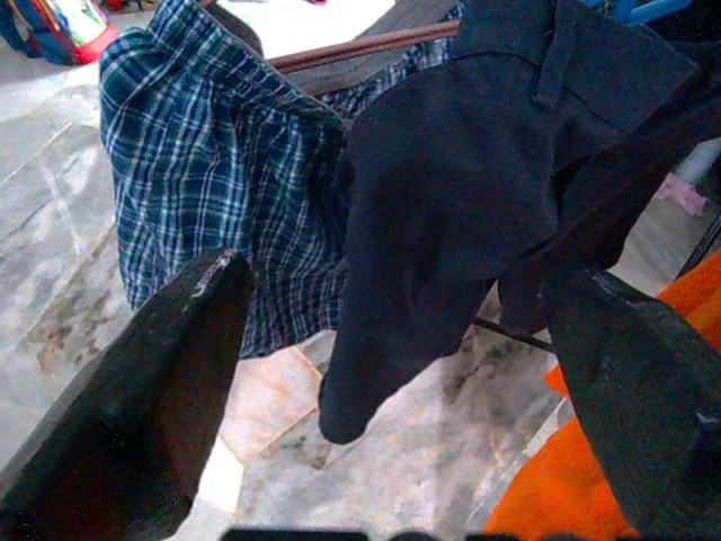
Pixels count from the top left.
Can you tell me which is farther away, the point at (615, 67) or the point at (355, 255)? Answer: point at (355, 255)
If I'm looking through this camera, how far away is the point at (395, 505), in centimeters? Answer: 75.3
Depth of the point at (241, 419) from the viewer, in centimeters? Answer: 81.4
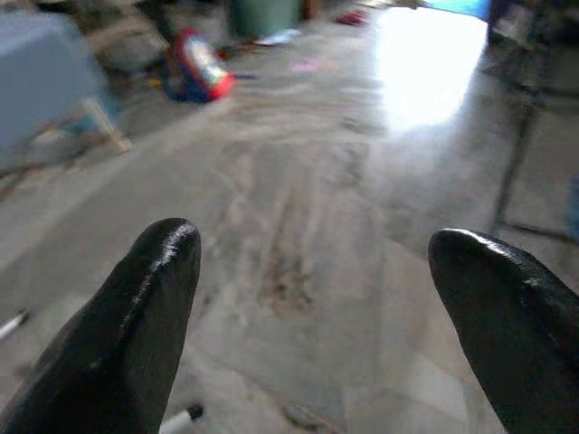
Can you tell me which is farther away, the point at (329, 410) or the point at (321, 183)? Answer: point at (321, 183)
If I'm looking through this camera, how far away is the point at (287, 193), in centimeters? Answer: 118.1
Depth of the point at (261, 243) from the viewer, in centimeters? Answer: 104.9
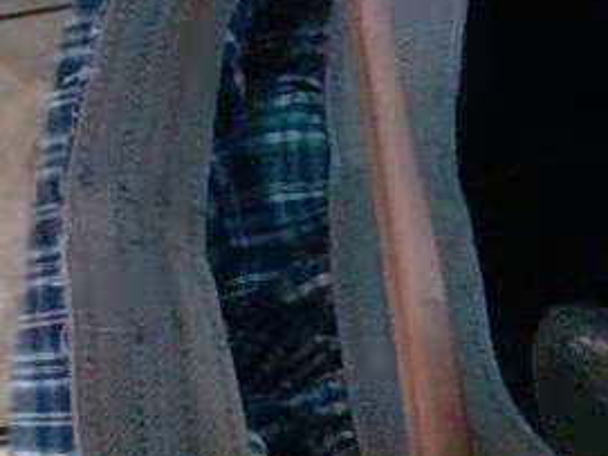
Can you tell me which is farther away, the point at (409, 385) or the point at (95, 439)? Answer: point at (95, 439)
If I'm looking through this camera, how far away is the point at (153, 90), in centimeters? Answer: 16.0
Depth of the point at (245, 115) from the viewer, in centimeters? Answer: 16.7
